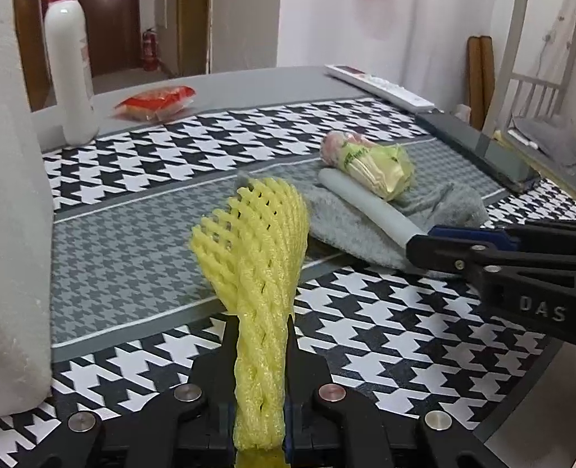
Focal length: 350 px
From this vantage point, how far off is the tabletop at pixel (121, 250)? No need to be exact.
Looks like 0.19 meters.
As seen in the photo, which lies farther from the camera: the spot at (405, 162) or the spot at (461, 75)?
The more distant is the spot at (461, 75).
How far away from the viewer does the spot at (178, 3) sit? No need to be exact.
Roughly 2.13 meters.
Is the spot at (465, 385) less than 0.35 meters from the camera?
Yes.
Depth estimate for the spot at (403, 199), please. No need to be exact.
Maybe 0.25 meters.
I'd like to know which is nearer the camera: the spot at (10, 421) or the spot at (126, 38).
The nearer one is the spot at (10, 421).
